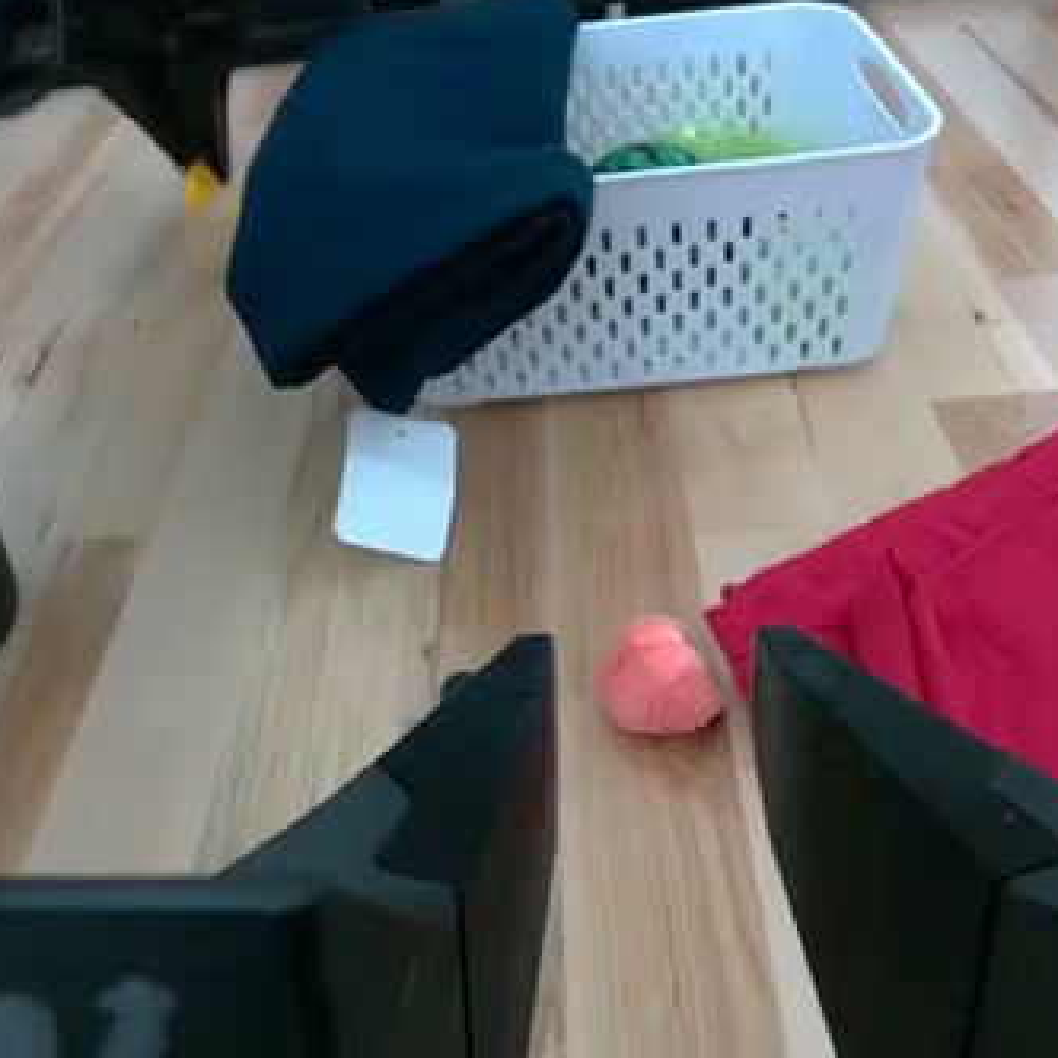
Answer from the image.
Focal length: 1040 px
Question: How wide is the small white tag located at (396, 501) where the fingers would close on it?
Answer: 3.5 centimeters.

